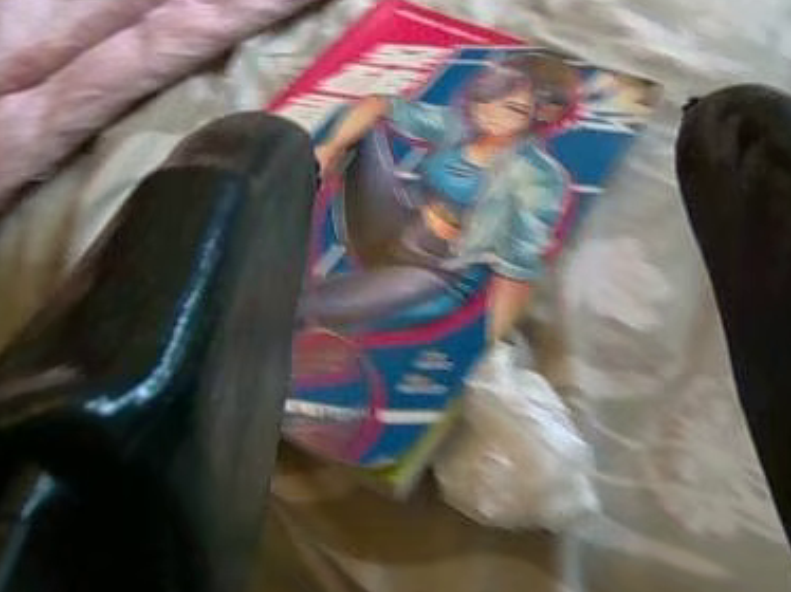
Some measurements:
Before the grasp: does the white tissue at (517, 466) fit within a 7.6 cm grip aperture? Reply YES or NO.
=> YES
What's the straight distance from the comic book at (468, 142) over to the white tissue at (517, 466), in cm?
=> 14.3 cm
i need the depth for the comic book at (468, 142)
[cm]
=> 35.4 cm
